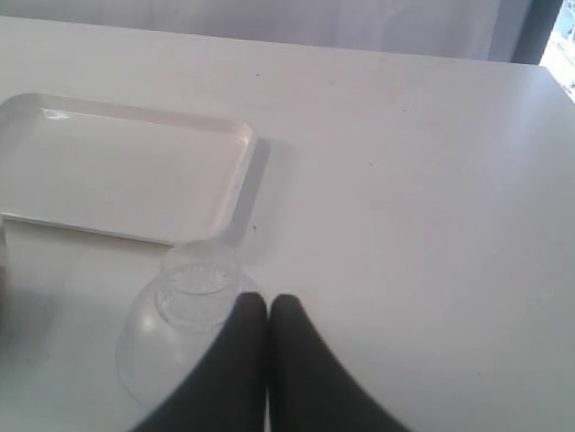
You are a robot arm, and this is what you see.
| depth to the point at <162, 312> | 269 millimetres |
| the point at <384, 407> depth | 299 millimetres |
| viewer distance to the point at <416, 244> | 408 millimetres |
